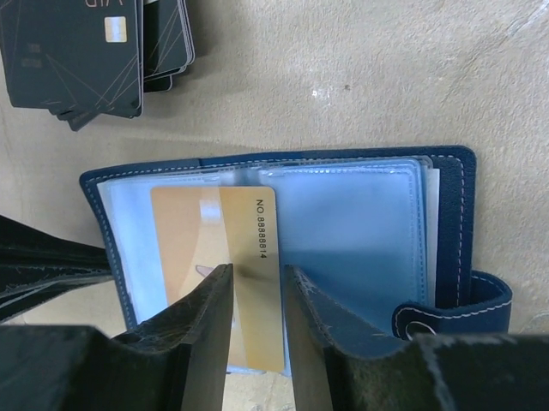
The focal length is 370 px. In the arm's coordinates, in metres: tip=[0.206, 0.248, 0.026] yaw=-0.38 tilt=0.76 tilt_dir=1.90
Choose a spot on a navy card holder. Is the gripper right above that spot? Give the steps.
Navy card holder: pixel (455, 303)
Going straight down, the gripper lands at: (262, 272)
Error right in the picture ≈ 0.070 m
Error up in the picture ≈ 0.002 m
Picture right, in the arm's axes = (cos(yaw), sin(yaw)) = (cos(-0.38), sin(-0.38)) = (0.929, -0.371)
Picture up, in the arm's axes = (-sin(yaw), cos(yaw)) = (0.371, 0.929)
Move = error right * picture right + error up * picture up = 0.070 * (0.929, -0.371) + 0.002 * (0.371, 0.929) = (0.066, -0.024) m
New position = tip + move = (0.206, 0.248) + (0.066, -0.024) = (0.272, 0.224) m
Distance to move = sqrt(0.066^2 + (-0.024)^2) = 0.070 m
Lined up (within 0.02 m)? 0.070 >= 0.02, so no
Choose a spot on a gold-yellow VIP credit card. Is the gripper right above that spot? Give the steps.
Gold-yellow VIP credit card: pixel (215, 220)
Going straight down, the gripper lands at: (262, 272)
Error right in the picture ≈ -0.020 m
Error up in the picture ≈ 0.020 m
Picture right, in the arm's axes = (cos(yaw), sin(yaw)) = (cos(-0.38), sin(-0.38)) = (0.929, -0.371)
Picture up, in the arm's axes = (-sin(yaw), cos(yaw)) = (0.371, 0.929)
Move = error right * picture right + error up * picture up = -0.020 * (0.929, -0.371) + 0.020 * (0.371, 0.929) = (-0.011, 0.026) m
New position = tip + move = (0.206, 0.248) + (-0.011, 0.026) = (0.195, 0.274) m
Distance to move = sqrt((-0.011)^2 + 0.026^2) = 0.028 m
Lined up (within 0.02 m)? 0.028 >= 0.02, so no
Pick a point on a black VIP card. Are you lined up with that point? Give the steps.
Black VIP card: pixel (69, 40)
Going straight down, the gripper lands at: (262, 272)
Error right in the picture ≈ -0.077 m
Error up in the picture ≈ 0.091 m
Picture right, in the arm's axes = (cos(yaw), sin(yaw)) = (cos(-0.38), sin(-0.38)) = (0.929, -0.371)
Picture up, in the arm's axes = (-sin(yaw), cos(yaw)) = (0.371, 0.929)
Move = error right * picture right + error up * picture up = -0.077 * (0.929, -0.371) + 0.091 * (0.371, 0.929) = (-0.038, 0.113) m
New position = tip + move = (0.206, 0.248) + (-0.038, 0.113) = (0.168, 0.361) m
Distance to move = sqrt((-0.038)^2 + 0.113^2) = 0.119 m
Lined up (within 0.02 m)? 0.119 >= 0.02, so no
